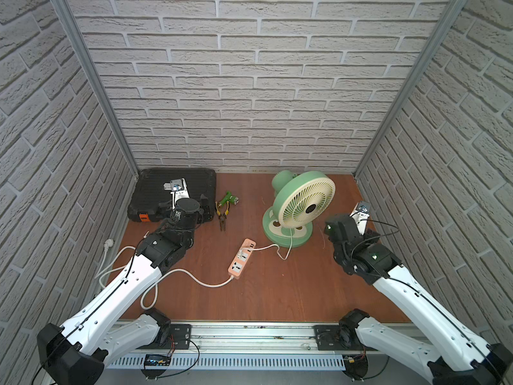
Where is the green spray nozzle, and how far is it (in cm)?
(228, 196), 109.2 cm
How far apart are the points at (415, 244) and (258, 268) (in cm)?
59.2
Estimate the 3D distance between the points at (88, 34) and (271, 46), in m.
0.623
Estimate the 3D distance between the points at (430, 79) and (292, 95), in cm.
46.8
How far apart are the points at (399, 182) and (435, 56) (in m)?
0.448
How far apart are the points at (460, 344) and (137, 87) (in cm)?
115.9
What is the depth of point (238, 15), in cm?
72.9
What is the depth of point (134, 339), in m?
0.559
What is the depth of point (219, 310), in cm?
81.2
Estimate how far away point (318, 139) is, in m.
1.108
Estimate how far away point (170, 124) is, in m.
1.044
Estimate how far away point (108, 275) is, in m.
0.892
